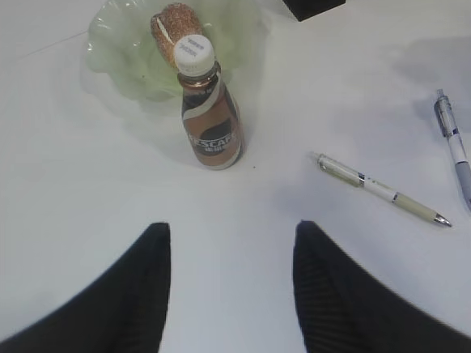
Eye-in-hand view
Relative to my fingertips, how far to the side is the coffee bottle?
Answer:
left by 1.7 centimeters
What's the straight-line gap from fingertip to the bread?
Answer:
40.4 centimeters
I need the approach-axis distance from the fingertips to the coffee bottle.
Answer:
24.1 centimeters
